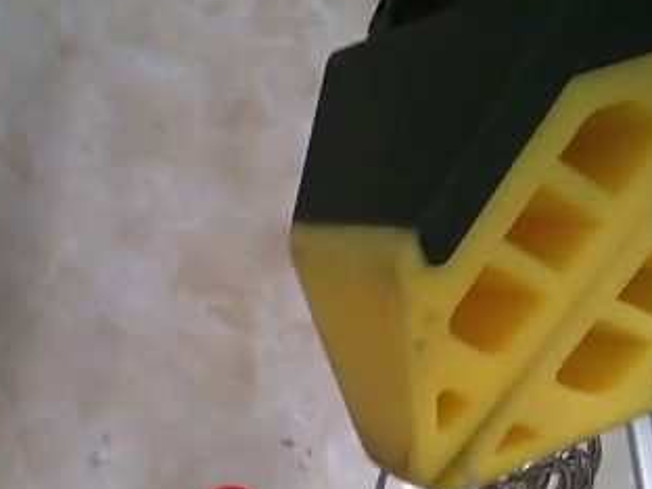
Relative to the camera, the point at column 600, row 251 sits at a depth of 11 centimeters.
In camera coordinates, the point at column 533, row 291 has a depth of 11 centimeters.
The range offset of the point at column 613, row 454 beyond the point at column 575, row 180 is 25 centimeters.
